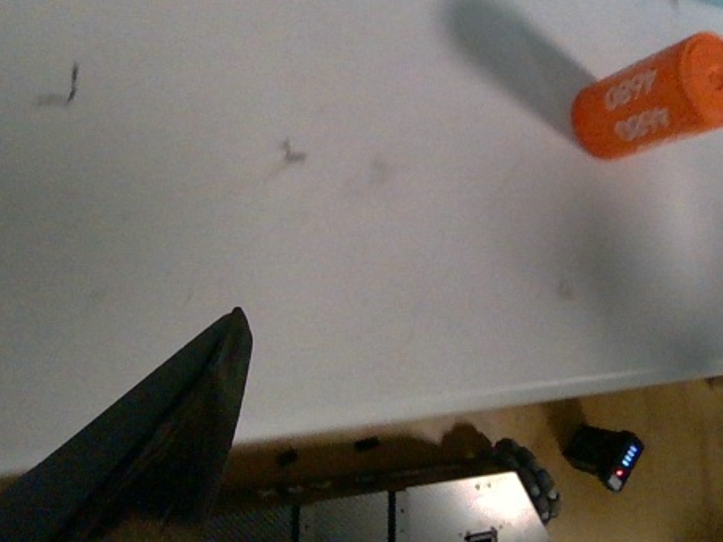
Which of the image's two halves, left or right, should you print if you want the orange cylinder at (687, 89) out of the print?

Left.

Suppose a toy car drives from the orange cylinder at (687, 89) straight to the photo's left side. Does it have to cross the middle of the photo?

Yes.

